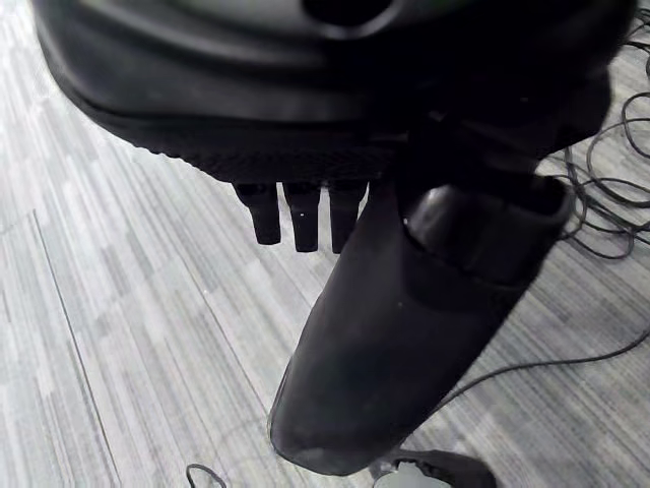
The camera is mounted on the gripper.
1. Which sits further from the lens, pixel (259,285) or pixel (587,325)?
pixel (259,285)
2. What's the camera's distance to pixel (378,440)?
0.089 metres
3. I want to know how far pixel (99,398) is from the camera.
0.696 metres
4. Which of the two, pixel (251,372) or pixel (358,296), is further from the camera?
pixel (251,372)
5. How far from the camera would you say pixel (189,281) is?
0.753 metres
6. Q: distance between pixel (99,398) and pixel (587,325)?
1.027 metres
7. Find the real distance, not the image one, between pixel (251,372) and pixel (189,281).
0.281 metres
